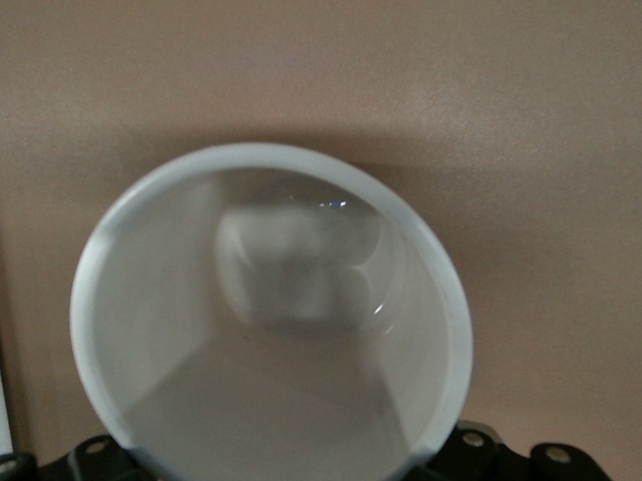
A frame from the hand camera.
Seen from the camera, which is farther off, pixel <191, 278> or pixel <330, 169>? pixel <191, 278>
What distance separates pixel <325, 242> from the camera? 16.3 centimetres
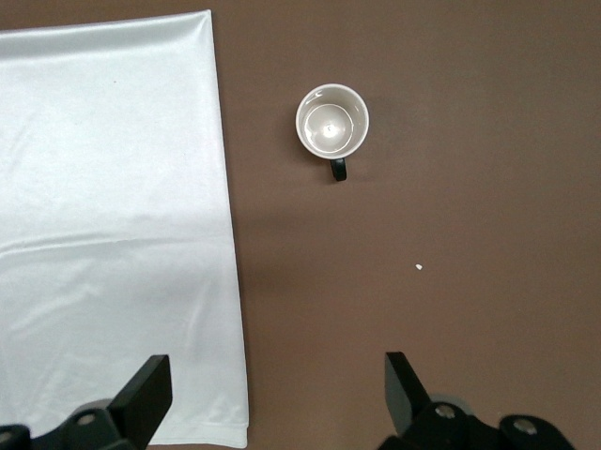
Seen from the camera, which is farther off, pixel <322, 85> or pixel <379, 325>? pixel <379, 325>
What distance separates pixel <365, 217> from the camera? 57.1 centimetres
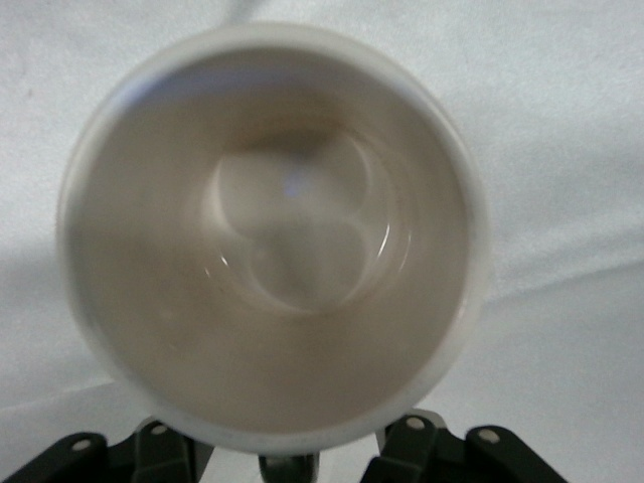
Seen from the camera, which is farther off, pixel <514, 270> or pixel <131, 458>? pixel <514, 270>
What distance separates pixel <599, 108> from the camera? 16.2 centimetres
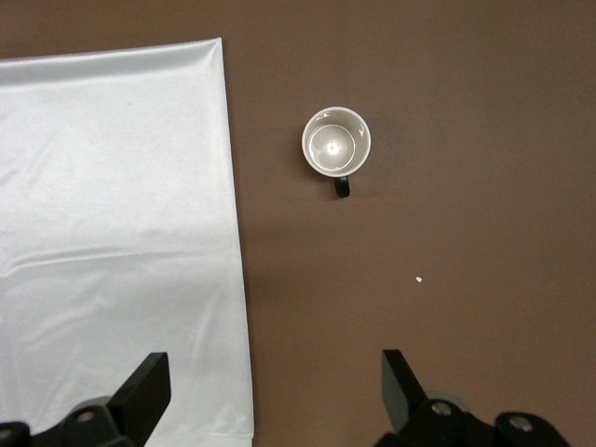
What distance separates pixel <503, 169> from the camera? 57.2 centimetres
